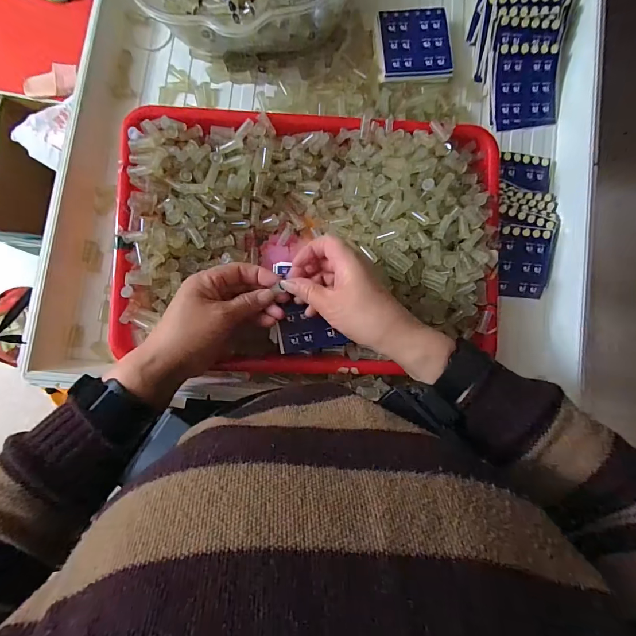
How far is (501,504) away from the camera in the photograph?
0.200 metres

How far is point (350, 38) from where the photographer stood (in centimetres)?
43.5

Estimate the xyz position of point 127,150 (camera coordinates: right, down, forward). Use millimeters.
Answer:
(-190, -167, 357)

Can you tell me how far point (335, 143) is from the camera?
1.273ft

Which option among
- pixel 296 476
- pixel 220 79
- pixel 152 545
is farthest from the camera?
pixel 220 79

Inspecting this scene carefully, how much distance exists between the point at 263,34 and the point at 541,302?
429mm

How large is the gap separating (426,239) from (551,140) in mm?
233

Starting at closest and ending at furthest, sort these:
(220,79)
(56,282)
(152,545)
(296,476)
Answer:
(152,545) < (296,476) < (56,282) < (220,79)

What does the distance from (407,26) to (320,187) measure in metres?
0.223

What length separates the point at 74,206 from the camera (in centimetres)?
38.7

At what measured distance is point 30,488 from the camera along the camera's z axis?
0.844 ft

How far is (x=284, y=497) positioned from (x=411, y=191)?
1.027ft

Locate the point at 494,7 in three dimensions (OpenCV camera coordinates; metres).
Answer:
(0.199, -0.351, 0.411)

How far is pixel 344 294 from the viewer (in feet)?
1.025

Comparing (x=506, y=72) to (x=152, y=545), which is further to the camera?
(x=506, y=72)

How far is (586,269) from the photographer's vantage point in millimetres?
417

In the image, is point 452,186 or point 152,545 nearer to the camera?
point 152,545

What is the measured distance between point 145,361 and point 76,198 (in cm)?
22.5

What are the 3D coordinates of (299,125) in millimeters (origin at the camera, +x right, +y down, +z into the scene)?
(-19, -200, 377)

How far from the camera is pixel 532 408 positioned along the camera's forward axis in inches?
11.29

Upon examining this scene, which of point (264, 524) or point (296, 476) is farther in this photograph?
point (296, 476)

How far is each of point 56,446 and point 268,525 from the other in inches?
7.69

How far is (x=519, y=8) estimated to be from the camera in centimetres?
41.2
